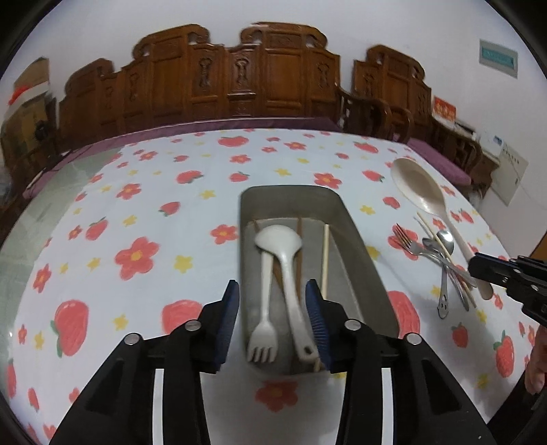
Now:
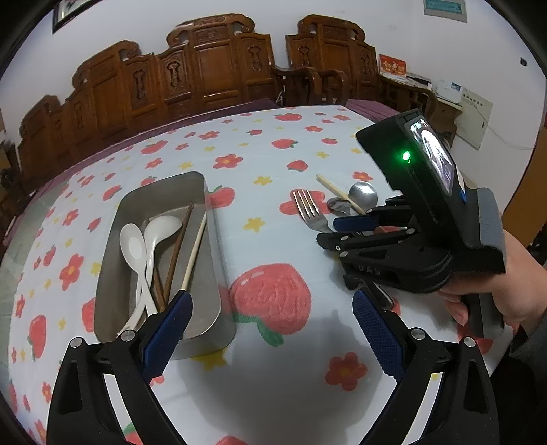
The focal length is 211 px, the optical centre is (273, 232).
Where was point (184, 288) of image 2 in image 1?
hidden
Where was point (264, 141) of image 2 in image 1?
[354, 168]
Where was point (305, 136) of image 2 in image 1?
[388, 173]
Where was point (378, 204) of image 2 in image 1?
[452, 251]
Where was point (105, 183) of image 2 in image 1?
[176, 164]
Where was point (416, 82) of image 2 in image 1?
[462, 129]
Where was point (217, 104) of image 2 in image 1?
[278, 112]
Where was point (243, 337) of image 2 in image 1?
hidden
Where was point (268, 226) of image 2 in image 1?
[383, 256]
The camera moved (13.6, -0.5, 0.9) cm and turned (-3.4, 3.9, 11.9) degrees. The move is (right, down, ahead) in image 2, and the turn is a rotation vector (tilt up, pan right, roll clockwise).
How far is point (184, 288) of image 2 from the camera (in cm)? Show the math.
In image 1: hidden, so can't triangulate
Depth by eye ~ 19.0 cm
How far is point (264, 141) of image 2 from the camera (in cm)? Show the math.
In image 1: (354, 168)
Lens distortion: too large to triangulate
Depth by eye ~ 42.1 cm
